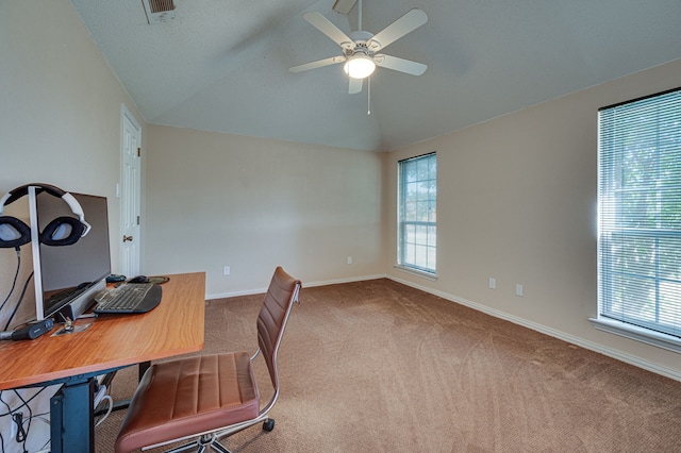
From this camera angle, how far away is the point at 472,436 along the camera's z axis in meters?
1.53

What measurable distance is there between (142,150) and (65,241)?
9.30 feet

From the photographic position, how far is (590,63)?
2.32 m

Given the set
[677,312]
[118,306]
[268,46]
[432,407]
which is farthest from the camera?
[268,46]

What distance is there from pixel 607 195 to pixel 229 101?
13.4 ft

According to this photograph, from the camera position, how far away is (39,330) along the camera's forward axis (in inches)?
36.7

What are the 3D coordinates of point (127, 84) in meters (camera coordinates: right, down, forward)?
(-1.89, -1.26, 2.46)

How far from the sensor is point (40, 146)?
1240mm

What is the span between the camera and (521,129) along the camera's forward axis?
3010 millimetres

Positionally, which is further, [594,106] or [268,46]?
[268,46]

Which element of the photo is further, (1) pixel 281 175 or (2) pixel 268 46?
(1) pixel 281 175

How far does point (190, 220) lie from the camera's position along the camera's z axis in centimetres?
374

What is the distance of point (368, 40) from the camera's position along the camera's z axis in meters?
2.00

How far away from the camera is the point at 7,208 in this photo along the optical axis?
1.06m

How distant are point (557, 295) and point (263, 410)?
293 cm

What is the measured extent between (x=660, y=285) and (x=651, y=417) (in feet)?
3.45

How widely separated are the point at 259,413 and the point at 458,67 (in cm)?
343

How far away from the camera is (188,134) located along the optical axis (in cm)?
370

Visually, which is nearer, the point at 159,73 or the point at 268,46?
the point at 159,73

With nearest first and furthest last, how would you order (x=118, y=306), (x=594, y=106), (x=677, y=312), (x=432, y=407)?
(x=118, y=306)
(x=432, y=407)
(x=677, y=312)
(x=594, y=106)

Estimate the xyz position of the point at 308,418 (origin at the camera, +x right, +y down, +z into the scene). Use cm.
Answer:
(-20, 116, 167)

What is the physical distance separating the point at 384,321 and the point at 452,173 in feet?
7.18

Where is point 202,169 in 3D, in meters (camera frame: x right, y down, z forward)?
(-1.88, -0.78, 3.79)
